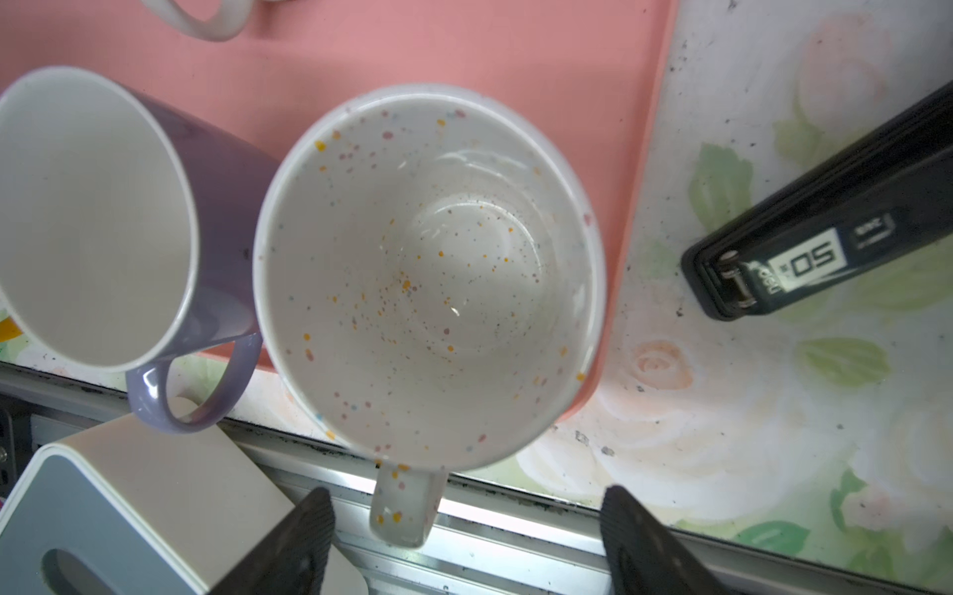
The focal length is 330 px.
if the hand moves 4 cm straight ahead, does it still fall short of the speckled cup at (428, 273)
Answer yes or no.
Yes

Are my fingertips within 40 cm of the tray at (464, 46)? Answer yes or no.
Yes

Tell me whether the speckled cup at (428, 273) is left or right of the end effector.
Left for the speckled cup at (428, 273).

Homework: in the wrist camera image, how far above or below the gripper axis is the speckled cup at (428, 273)?
Roughly 3 cm up.

